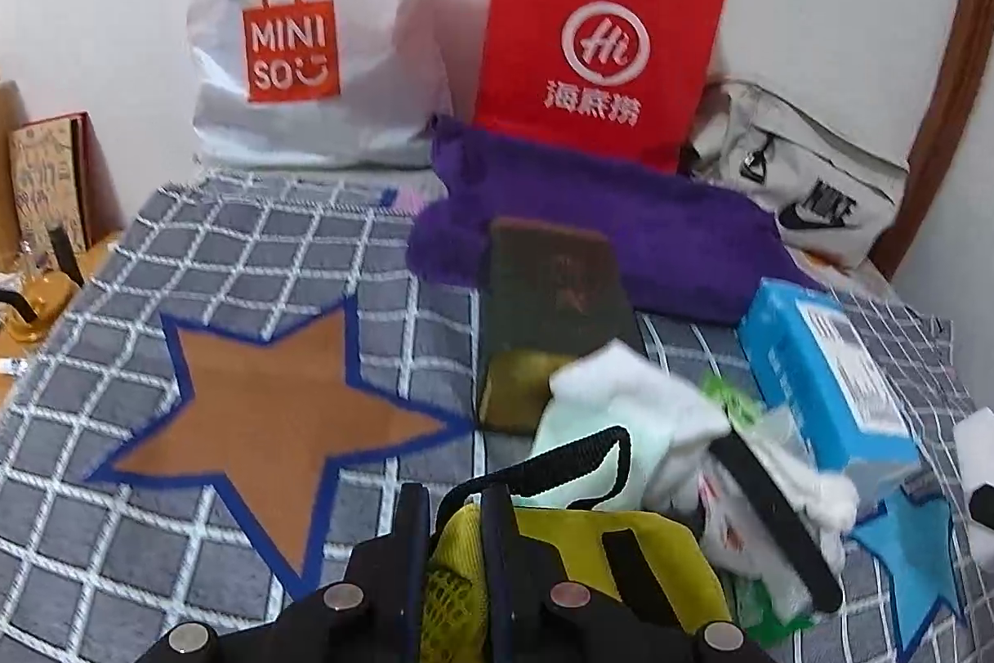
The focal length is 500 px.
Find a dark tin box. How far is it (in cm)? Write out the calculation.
Position in the image: (554, 303)
Endpoints: (481, 325), (636, 331)
Size in pixels = √((636 - 481)² + (331 - 325)²) = 155 px
Actual size ≈ 7.8 cm
Distance from the camera = focal length · actual size / size in pixels = 500 · 7.8 / 155 = 25.2 cm
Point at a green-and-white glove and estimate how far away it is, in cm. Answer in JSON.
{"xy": [639, 406], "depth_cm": 18.9}
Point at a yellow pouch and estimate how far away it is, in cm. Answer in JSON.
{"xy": [578, 543], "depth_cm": 11.7}
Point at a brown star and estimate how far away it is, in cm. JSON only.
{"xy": [289, 434], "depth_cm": 24.3}
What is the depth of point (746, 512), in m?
0.217
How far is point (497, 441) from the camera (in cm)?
25.9
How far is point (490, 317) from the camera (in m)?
0.242
